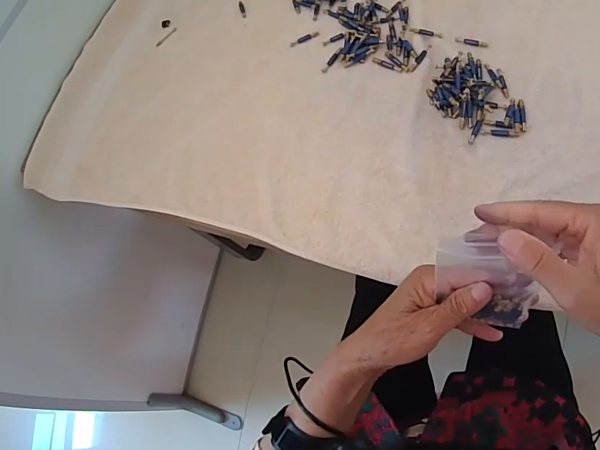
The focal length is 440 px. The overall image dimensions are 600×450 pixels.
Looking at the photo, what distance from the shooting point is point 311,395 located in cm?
33.7

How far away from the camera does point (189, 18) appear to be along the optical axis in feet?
2.09

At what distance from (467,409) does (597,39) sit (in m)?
0.48

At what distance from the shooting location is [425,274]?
12.15 inches

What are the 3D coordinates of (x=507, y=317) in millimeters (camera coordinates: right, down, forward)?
(162, 77, 319)

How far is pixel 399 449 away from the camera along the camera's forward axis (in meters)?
0.42

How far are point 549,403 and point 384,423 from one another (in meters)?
0.21

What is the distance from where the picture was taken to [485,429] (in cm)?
42.0

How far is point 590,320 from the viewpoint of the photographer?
0.678 feet

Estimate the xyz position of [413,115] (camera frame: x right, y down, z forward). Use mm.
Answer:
(119, -118, 452)

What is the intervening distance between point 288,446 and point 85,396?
86.8 cm

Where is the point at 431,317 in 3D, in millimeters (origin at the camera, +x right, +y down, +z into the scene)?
(91, 66, 299)

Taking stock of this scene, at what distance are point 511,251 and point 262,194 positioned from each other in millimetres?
301

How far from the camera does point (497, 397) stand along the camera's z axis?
471mm

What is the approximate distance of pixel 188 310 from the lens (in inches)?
47.76

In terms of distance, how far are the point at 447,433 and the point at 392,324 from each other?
0.713ft

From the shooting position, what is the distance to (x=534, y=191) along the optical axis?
1.247 feet

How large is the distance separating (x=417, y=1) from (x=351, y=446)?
1.688ft
